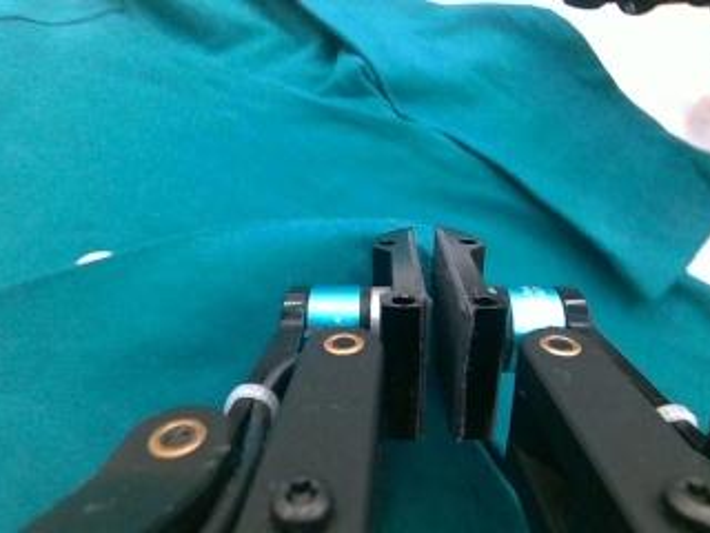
Quick one: depth of the shirt located at (134, 167)? Tell me briefly.
=> The shirt located at (134, 167) lies at roughly 180 millimetres from the camera.
Quick one: depth of pixel (41, 167)? Tell me briefly.
=> Pixel (41, 167) lies at roughly 175 millimetres from the camera.
Quick one: depth of pixel (165, 245)? Tell me briefly.
=> Pixel (165, 245) lies at roughly 158 millimetres from the camera.
Quick one: depth of pixel (96, 414)? Tell me briefly.
=> Pixel (96, 414) lies at roughly 132 millimetres from the camera.
Quick one: depth of pixel (180, 303)? Tell me briefly.
=> Pixel (180, 303) lies at roughly 147 millimetres from the camera.
Quick one: depth of pixel (613, 318)? Tell me briefly.
=> Pixel (613, 318) lies at roughly 163 millimetres from the camera.
